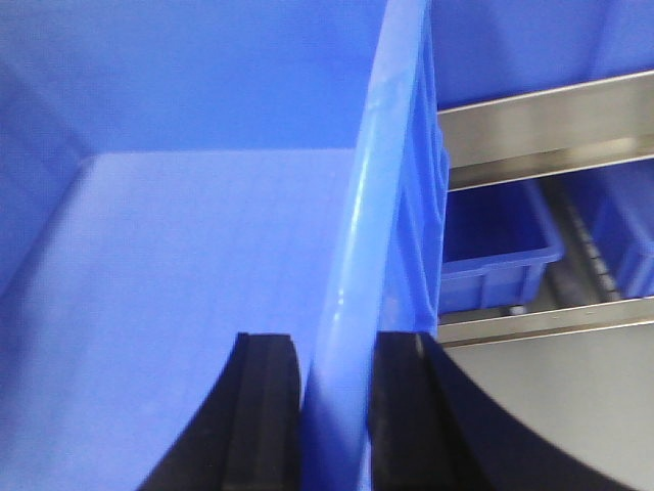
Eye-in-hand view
How far back is the surface at (x=484, y=182) relative to the surface at (x=255, y=250), as seen by the camera in meters?
~0.132 m
What's the range from the camera to the surface at (x=647, y=137) in meters?
~0.441 m
How far back from the lens is the surface at (x=212, y=86) in meters?
~0.320 m
distance from camera to the surface at (x=235, y=353) in meters?
~0.100 m
What's the depth to the surface at (x=100, y=206) in meters?
~0.393 m
what's the real distance the surface at (x=255, y=250) to the surface at (x=235, y=353)
Use meters.
~0.244 m
Give me the range from the camera to the surface at (x=110, y=88). Use meters.
~0.338 m
